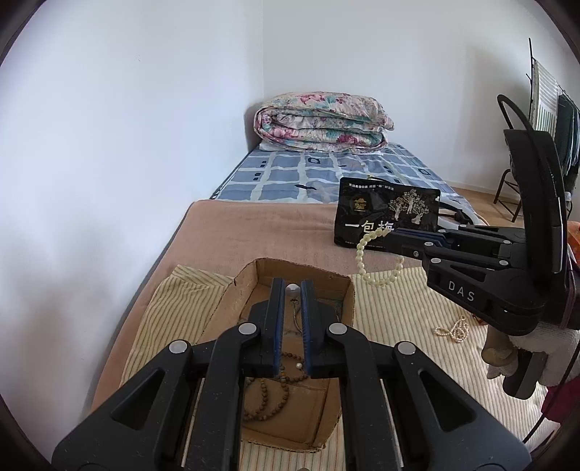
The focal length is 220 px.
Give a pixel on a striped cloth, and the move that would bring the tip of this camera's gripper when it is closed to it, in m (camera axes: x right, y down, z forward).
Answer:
(399,315), offset (0.184, 0.112, 0.197)

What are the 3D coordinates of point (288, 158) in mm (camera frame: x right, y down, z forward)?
(-14, -332, 1028)

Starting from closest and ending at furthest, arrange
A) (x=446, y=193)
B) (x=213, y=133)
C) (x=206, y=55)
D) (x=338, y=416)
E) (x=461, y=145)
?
(x=338, y=416), (x=206, y=55), (x=213, y=133), (x=446, y=193), (x=461, y=145)

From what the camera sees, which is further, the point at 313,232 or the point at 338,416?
the point at 313,232

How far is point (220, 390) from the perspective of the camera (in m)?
0.049

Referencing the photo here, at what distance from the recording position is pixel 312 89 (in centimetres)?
134.4

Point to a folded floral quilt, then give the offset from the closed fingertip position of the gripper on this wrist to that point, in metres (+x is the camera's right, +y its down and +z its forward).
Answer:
[323,121], offset (0.165, -0.584, 0.921)

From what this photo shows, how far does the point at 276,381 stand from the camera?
24.2cm

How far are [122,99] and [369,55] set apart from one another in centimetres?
156.9

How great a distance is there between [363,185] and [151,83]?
508 millimetres

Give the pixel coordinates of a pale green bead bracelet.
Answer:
(377, 265)

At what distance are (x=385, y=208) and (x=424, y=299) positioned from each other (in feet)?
0.674

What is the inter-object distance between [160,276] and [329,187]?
22.86 inches

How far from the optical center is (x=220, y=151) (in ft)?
2.555

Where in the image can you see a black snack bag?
(384, 214)

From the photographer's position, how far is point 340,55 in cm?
117.4

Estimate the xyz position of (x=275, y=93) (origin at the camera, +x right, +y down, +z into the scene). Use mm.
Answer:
(-108, -953, 1372)

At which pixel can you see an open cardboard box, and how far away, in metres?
[341,290], 0.342 metres

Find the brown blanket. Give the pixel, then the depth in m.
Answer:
[254,232], 0.524 m

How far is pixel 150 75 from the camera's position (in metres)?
0.319

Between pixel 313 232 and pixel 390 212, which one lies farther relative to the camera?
pixel 313 232

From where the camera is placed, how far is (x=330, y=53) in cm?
117.1

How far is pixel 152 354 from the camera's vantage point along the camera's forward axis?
25.6 centimetres
